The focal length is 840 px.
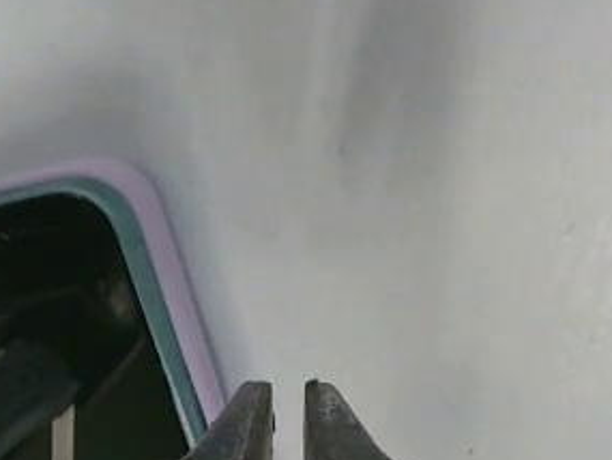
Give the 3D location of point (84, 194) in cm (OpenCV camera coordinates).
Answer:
(-4.6, -0.7, 17.4)

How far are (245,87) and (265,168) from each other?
17 millimetres

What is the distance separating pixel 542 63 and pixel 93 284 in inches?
3.96

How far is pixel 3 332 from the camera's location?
0.19 m

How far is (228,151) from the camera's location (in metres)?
0.18

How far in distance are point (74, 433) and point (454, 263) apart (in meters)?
0.10

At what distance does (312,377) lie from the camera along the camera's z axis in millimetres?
187

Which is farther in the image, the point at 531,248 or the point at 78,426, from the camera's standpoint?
the point at 78,426

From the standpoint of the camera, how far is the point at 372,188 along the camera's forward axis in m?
0.17

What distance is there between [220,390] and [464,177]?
7.4cm

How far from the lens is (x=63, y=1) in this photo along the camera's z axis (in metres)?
0.18

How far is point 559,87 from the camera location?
160 millimetres

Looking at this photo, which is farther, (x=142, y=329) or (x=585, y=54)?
(x=142, y=329)

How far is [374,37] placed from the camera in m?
0.17

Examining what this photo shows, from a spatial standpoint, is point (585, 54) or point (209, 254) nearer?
point (585, 54)

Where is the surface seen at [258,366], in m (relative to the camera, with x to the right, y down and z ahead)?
(-0.011, 0.031, 0.190)

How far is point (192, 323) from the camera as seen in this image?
0.19 metres

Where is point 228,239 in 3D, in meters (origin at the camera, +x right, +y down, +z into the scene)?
(-0.017, 0.002, 0.184)

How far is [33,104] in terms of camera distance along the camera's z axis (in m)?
0.19

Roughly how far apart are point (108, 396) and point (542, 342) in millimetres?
95
